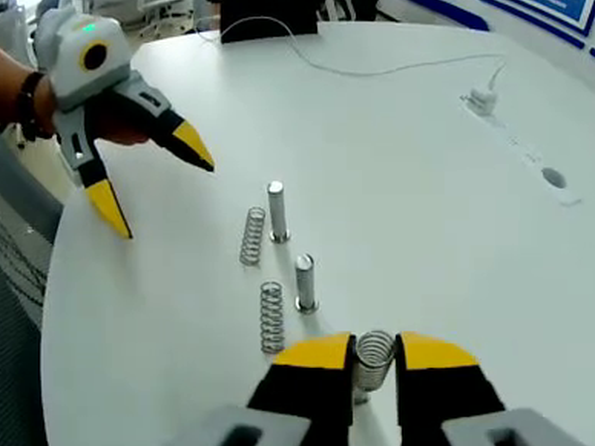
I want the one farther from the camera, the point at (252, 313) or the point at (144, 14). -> The point at (144, 14).
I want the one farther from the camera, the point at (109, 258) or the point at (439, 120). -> The point at (439, 120).
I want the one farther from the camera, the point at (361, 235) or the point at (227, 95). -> The point at (227, 95).
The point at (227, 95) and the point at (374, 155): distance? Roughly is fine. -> Approx. 25 centimeters.
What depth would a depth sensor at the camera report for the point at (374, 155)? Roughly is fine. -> Approx. 35 centimeters.
